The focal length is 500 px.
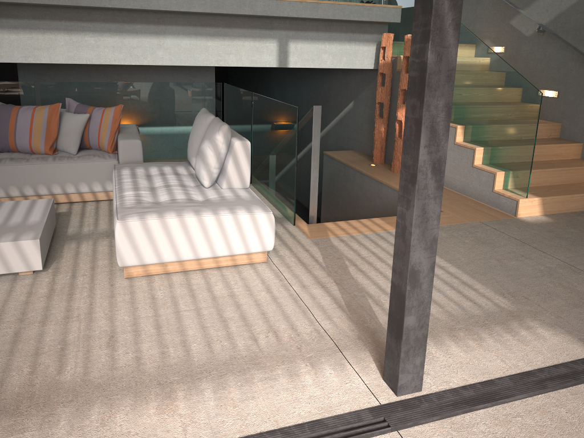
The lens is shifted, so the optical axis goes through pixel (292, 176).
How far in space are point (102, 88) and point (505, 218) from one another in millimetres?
4635

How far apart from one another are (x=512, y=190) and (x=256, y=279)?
110 inches

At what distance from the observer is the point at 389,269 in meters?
3.38

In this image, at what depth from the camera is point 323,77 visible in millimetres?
8516

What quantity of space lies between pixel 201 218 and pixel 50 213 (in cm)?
127

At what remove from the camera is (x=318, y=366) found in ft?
7.62

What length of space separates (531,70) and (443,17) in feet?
16.4

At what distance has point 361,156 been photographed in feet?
23.0

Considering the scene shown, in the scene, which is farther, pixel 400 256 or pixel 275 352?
pixel 275 352

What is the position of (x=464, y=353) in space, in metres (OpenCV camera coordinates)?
(0.84, 0.86, 2.45)

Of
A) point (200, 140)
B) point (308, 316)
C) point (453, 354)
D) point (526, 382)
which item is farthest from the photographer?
point (200, 140)

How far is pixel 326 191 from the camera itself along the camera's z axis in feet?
23.8

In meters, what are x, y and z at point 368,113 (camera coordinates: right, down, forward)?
(1.08, -0.89, 7.09)

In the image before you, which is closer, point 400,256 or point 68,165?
point 400,256

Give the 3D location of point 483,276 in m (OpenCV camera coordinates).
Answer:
(1.26, 0.66, 3.32)

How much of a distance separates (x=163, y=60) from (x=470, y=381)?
4.64m

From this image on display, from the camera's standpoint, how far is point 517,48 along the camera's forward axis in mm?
6292

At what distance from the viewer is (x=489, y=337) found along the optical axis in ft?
8.53

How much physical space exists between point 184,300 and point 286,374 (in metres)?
0.88

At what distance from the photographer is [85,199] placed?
460 cm

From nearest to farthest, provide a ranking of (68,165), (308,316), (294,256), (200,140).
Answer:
(308,316) < (294,256) < (200,140) < (68,165)

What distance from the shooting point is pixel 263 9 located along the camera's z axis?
18.4ft

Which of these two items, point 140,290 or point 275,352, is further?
point 140,290
